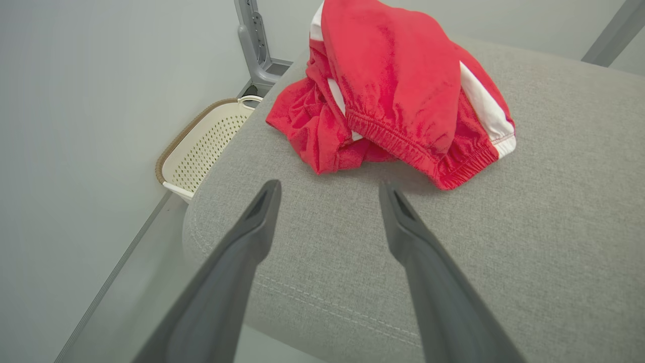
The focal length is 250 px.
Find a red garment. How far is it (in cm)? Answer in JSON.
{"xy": [397, 92], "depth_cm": 19.4}
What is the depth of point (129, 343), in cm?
45.5
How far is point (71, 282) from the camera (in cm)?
39.8
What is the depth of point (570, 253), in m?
0.20
